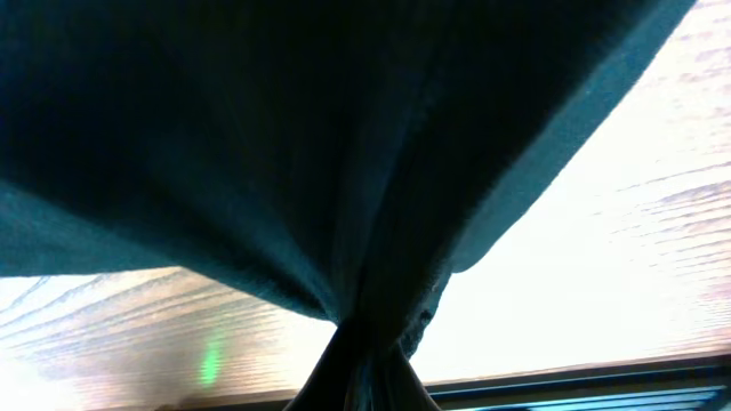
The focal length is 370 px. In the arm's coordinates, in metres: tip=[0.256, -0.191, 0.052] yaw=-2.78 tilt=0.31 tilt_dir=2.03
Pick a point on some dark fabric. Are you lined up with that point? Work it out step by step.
Dark fabric: pixel (303, 147)
Where the gripper would land: (360, 201)
Offset right in the image ~ -0.020 m
Offset up in the image ~ 0.016 m
Image right, in the arm's axes = (cos(yaw), sin(yaw)) = (cos(-2.78), sin(-2.78)) = (-0.935, -0.354)
Image up, in the arm's axes = (-sin(yaw), cos(yaw)) = (0.354, -0.935)
Move = offset right * image right + offset up * image up = -0.020 * (-0.935, -0.354) + 0.016 * (0.354, -0.935) = (0.024, -0.008) m
Goal = tip + move = (0.256, -0.191) + (0.024, -0.008) = (0.280, -0.199) m
Length of the move = sqrt(0.024**2 + (-0.008)**2) = 0.025 m
Lined up (within 0.02 m)? 0.025 >= 0.02, so no
